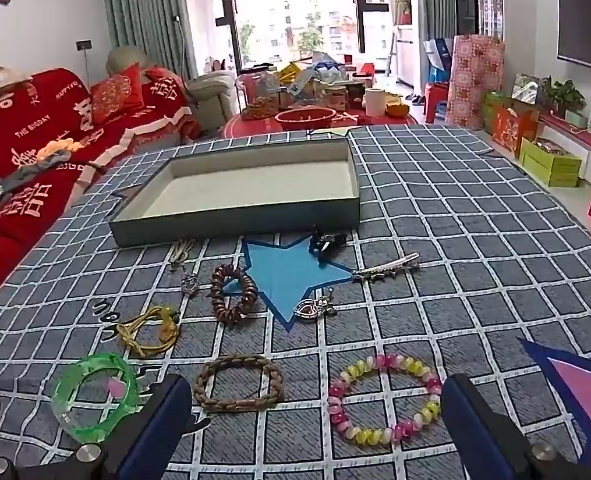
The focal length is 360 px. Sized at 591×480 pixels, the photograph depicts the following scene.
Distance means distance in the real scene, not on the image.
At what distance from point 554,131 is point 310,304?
2280 millimetres

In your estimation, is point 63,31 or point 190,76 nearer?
point 63,31

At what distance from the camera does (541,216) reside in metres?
0.36

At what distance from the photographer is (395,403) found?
19.5cm

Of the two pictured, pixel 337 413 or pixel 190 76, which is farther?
pixel 190 76

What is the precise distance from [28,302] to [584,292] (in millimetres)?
590

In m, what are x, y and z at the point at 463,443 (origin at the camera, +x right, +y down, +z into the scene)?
(0.046, 0.055, 0.078)

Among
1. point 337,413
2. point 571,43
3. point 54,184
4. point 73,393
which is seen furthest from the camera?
point 571,43

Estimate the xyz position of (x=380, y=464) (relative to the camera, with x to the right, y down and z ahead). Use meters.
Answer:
(0.046, 0.121, 0.163)

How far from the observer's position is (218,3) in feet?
13.12

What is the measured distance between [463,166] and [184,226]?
15.86 inches

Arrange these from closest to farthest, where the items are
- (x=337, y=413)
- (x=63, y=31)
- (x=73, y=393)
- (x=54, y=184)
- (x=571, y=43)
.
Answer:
1. (x=337, y=413)
2. (x=73, y=393)
3. (x=54, y=184)
4. (x=571, y=43)
5. (x=63, y=31)

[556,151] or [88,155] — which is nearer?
[88,155]

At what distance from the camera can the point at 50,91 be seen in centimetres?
173.8

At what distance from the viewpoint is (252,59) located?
4.48 metres

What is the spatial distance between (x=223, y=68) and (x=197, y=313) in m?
4.75

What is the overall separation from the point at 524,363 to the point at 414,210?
0.22 meters

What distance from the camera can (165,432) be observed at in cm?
8.3

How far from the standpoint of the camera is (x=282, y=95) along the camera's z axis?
4.771 ft

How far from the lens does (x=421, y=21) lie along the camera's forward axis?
289.9 cm

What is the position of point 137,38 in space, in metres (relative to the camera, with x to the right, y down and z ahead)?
(-1.584, -2.072, 2.941)

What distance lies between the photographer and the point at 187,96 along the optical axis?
2419mm

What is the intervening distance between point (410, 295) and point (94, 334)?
0.28 meters
